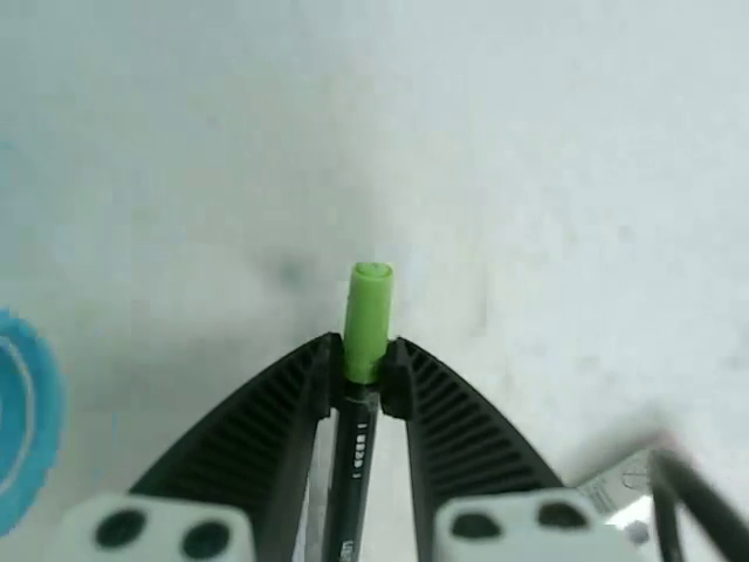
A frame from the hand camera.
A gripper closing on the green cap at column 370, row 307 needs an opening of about 1 cm.
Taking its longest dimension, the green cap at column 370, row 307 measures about 3 cm.
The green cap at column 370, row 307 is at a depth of 13 cm.
